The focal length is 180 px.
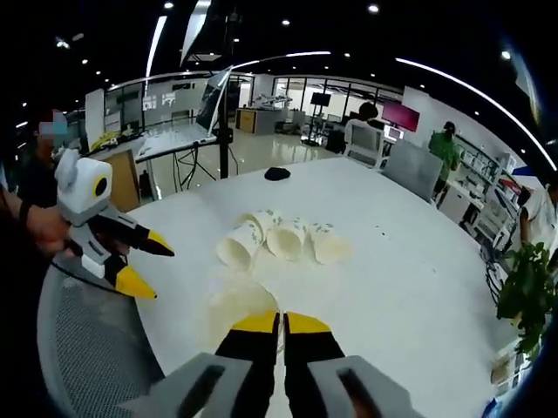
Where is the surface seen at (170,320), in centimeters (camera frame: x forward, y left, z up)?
(22.8, 17.9, -16.1)

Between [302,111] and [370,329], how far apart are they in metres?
5.266

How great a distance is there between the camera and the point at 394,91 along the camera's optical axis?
279.9 cm

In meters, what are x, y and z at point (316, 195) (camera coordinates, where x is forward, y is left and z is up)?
(0.604, -0.123, 0.090)

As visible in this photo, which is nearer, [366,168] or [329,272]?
[329,272]

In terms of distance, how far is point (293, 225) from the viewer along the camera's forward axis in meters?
0.353

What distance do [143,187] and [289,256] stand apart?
2048 mm

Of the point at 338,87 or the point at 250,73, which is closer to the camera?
the point at 338,87

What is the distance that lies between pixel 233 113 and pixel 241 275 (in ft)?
20.156

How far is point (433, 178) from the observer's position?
1022 millimetres

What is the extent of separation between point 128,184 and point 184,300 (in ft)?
5.570

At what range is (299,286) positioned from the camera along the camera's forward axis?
320 millimetres

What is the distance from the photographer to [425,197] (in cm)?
109.1

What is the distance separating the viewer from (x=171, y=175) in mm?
2255

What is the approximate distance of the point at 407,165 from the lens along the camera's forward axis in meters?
1.184

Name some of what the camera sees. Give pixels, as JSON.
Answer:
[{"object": "grey mesh chair", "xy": [83, 357]}]

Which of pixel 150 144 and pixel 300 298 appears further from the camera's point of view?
pixel 150 144

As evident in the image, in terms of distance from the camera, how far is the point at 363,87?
3289mm
